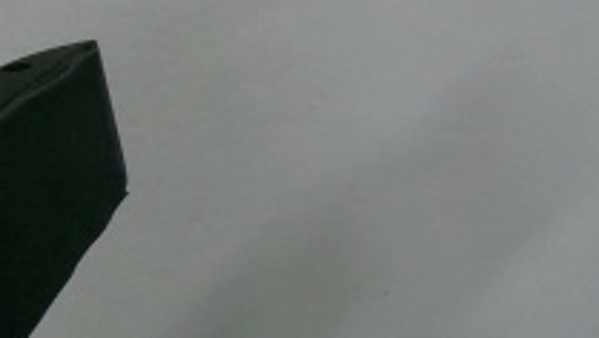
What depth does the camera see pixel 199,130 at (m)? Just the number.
0.164
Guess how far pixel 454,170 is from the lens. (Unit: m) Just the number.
0.158
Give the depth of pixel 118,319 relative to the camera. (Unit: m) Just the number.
0.146
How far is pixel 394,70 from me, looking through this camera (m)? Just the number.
0.170
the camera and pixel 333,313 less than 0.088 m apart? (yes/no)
No
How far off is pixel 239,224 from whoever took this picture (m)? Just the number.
0.154
